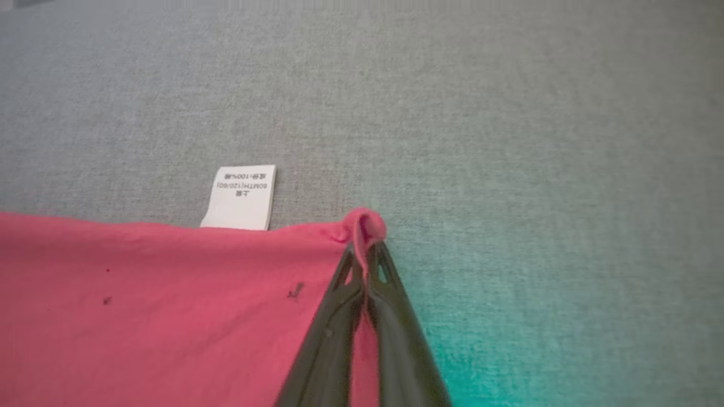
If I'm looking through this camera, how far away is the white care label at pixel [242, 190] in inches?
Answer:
4.7
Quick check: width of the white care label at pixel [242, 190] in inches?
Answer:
1.1
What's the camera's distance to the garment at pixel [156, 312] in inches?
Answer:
4.0
